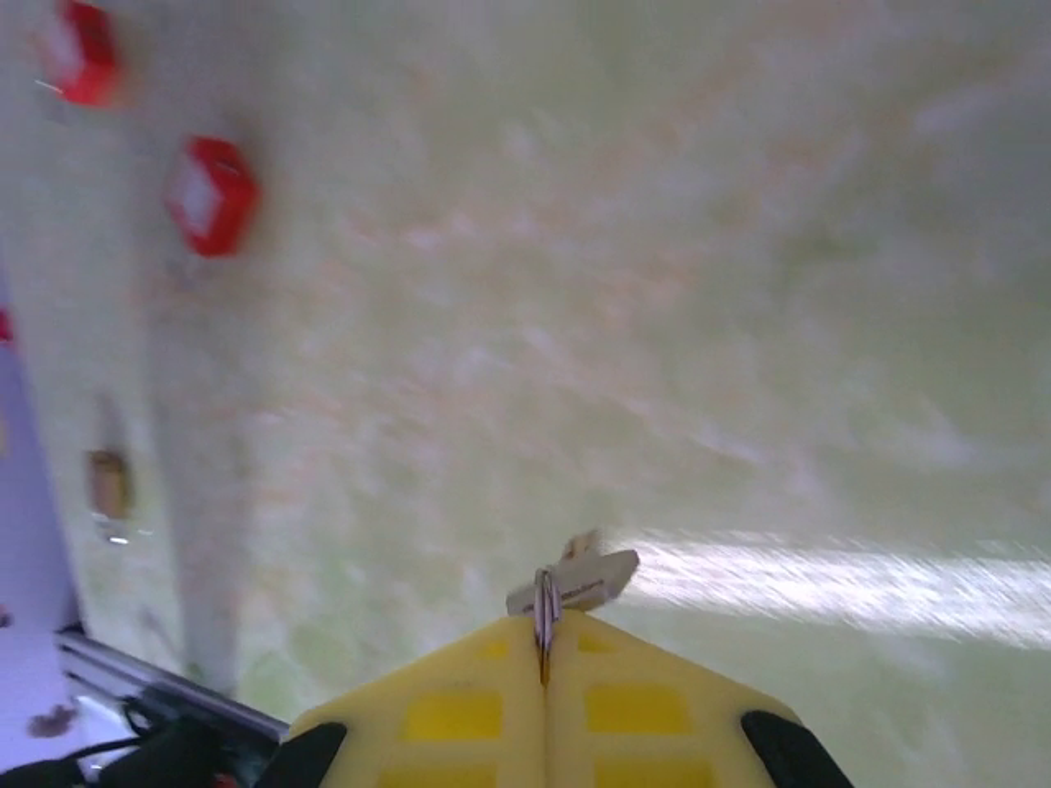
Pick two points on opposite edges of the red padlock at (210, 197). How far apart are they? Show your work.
Actual span ≈ 5.6 cm
Edge pixels: (192, 249), (230, 144)
Apparent span = sqrt((230 - 192)^2 + (249 - 144)^2) = 112 px
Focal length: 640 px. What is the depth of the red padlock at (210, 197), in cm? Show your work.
Depth = focal length * actual span / apparent span = 640 * 5.6 / 112 = 32.0 cm
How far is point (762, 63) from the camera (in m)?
0.17
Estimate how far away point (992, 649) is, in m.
0.16
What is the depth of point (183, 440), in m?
0.41
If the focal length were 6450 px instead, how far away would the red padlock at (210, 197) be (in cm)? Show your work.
Depth = focal length * actual span / apparent span = 6450 * 5.6 / 112 = 322.5 cm
